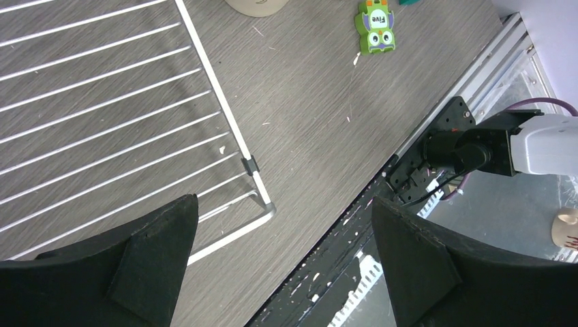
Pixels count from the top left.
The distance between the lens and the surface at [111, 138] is 31.8 centimeters.
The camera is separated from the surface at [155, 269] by 10.2 centimeters.
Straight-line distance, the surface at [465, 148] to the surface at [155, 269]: 39.9 centimeters.
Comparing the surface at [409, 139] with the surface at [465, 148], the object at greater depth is the surface at [409, 139].
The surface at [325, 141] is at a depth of 41.7 centimeters.
